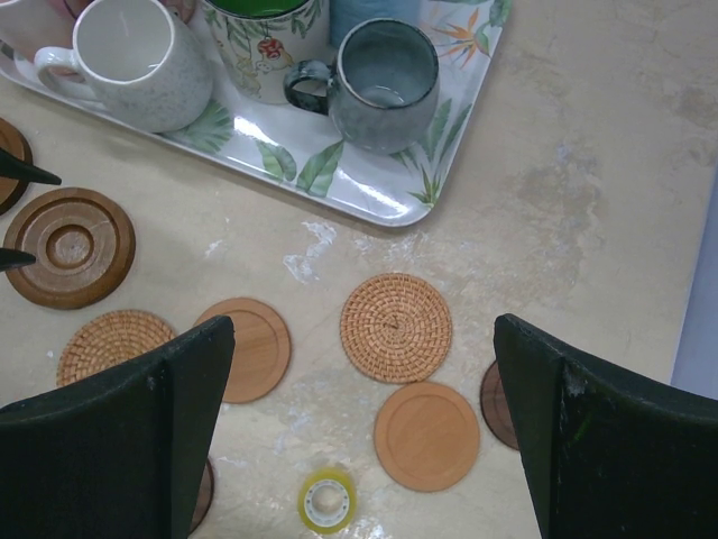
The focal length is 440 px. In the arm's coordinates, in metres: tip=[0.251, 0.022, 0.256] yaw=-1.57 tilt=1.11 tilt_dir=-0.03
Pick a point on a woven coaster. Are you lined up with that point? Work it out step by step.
Woven coaster: at (395, 317)
Spot straight below the gripper: (353, 352)
Offset right in the image ≈ 0.037 m
Offset up in the image ≈ 0.031 m
Image right, in the arm's axes = (cos(yaw), sin(yaw)) = (cos(-1.57), sin(-1.57)) = (0.001, -1.000)
Image up, in the arm's axes = (-sin(yaw), cos(yaw)) = (1.000, 0.001)
Move = offset right × image right + offset up × image up = 0.037 × (0.001, -1.000) + 0.031 × (1.000, 0.001) = (0.031, -0.037) m
Goal = tip + move = (0.251, 0.022) + (0.031, -0.037) = (0.282, -0.015) m
Length of the move = √(0.031² + (-0.037)²) = 0.048 m
Lined up (within 0.02 m)? 0.048 ≥ 0.02, so no
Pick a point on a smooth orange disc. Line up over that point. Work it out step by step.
Smooth orange disc: at (427, 437)
Spot straight below the gripper: (353, 352)
Offset right in the image ≈ 0.063 m
Offset up in the image ≈ -0.072 m
Image right, in the arm's axes = (cos(yaw), sin(yaw)) = (cos(-1.57), sin(-1.57)) = (0.001, -1.000)
Image up, in the arm's axes = (-sin(yaw), cos(yaw)) = (1.000, 0.001)
Move = offset right × image right + offset up × image up = 0.063 × (0.001, -1.000) + (-0.072) × (1.000, 0.001) = (-0.072, -0.063) m
Goal = tip + move = (0.251, 0.022) + (-0.072, -0.063) = (0.179, -0.041) m
Length of the move = √((-0.072)² + (-0.063)²) = 0.096 m
Lined up before moving (within 0.02 m)? 0.096 ≥ 0.02, so no
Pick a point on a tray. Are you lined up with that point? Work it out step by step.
Tray: at (287, 146)
Spot straight below the gripper: (353, 352)
Offset right in the image ≈ -0.062 m
Offset up in the image ≈ 0.192 m
Image right, in the arm's axes = (cos(yaw), sin(yaw)) = (cos(-1.57), sin(-1.57)) = (0.001, -1.000)
Image up, in the arm's axes = (-sin(yaw), cos(yaw)) = (1.000, 0.001)
Move = offset right × image right + offset up × image up = -0.062 × (0.001, -1.000) + 0.192 × (1.000, 0.001) = (0.192, 0.062) m
Goal = tip + move = (0.251, 0.022) + (0.192, 0.062) = (0.443, 0.084) m
Length of the move = √(0.192² + 0.062²) = 0.202 m
Lined up (within 0.02 m)? 0.202 ≥ 0.02, so no
